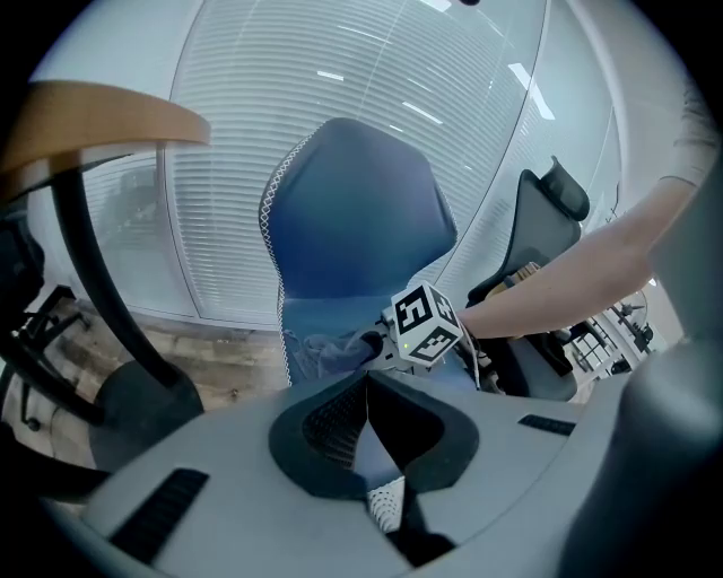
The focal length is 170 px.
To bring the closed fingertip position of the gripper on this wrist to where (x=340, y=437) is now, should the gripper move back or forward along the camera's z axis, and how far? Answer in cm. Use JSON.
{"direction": "back", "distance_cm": 3.3}

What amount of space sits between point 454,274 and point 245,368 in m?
0.991

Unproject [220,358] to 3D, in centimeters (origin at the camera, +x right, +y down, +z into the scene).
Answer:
(-56.6, 27.8, 53.5)

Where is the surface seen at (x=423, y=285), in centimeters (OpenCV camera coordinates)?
(7.6, -0.5, 20.6)

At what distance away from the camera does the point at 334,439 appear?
0.240 ft

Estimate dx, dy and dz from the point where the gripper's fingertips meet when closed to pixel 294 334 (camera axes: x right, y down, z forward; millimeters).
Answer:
(-143, 37, 208)

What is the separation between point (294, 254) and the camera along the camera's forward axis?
292 mm

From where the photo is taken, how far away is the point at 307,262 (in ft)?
1.046

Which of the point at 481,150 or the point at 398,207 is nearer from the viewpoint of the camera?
the point at 398,207

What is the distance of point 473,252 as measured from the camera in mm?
690

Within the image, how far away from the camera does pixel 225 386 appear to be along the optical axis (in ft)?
1.537

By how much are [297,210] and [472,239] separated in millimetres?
703

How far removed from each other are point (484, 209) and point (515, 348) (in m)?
0.518

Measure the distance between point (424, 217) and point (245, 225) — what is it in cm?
51.0

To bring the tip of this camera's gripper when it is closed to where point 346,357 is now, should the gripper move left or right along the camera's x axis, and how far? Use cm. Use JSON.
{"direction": "left", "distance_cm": 3.4}

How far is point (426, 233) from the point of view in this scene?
1.278ft

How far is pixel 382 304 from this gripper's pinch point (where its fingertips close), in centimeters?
35.9

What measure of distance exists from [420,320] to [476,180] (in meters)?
0.613

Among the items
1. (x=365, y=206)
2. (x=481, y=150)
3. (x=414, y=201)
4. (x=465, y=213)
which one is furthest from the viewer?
(x=465, y=213)

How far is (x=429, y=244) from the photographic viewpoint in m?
0.409

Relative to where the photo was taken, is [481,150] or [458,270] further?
[458,270]

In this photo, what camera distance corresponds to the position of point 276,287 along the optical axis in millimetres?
610

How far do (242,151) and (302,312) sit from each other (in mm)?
448

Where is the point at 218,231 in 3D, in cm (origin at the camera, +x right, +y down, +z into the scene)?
(-45.7, -18.2, 43.1)

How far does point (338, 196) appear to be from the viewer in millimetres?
275

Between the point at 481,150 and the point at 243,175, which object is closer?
the point at 243,175

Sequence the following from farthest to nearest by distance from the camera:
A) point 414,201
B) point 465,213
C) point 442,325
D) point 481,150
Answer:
1. point 465,213
2. point 481,150
3. point 414,201
4. point 442,325
